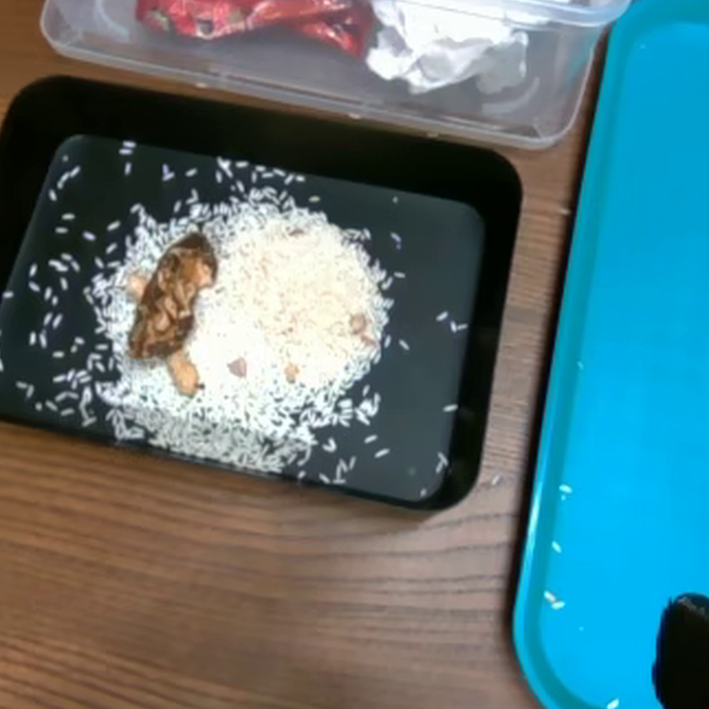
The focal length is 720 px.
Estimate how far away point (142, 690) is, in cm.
32.8
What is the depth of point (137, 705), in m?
0.326
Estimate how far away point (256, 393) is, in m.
0.362
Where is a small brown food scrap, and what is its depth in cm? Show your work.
Pixel: (188, 269)
Endpoints: (146, 358), (199, 235)
Apparent size = √((199 − 146)² + (358 − 235)²) = 134 px
Physical size ≈ 7.0 cm
Distance = focal length × physical size / apparent size = 720 × 7.0 / 134 = 37.6 cm
